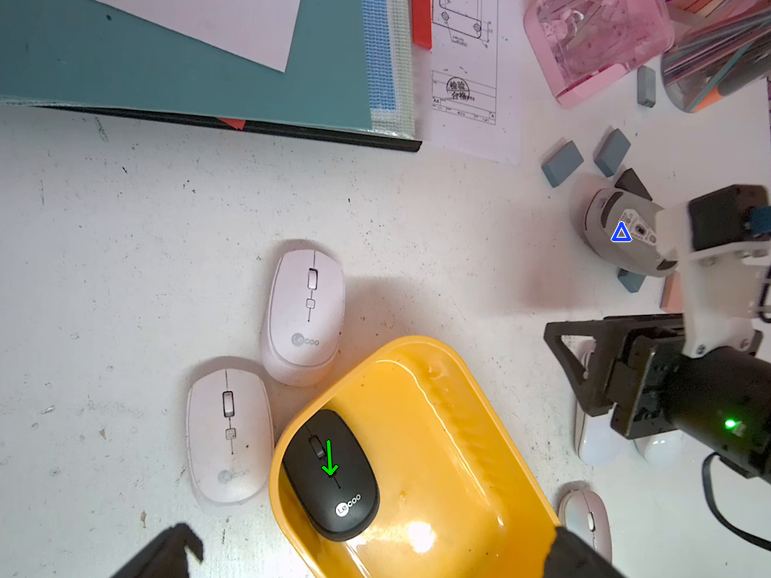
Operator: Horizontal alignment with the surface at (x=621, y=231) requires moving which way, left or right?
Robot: right
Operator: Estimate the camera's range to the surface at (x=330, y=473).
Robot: 0.298 m
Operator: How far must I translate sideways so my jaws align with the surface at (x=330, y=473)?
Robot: 0.026 m to the left
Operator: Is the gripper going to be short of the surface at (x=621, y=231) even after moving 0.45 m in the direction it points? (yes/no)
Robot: no
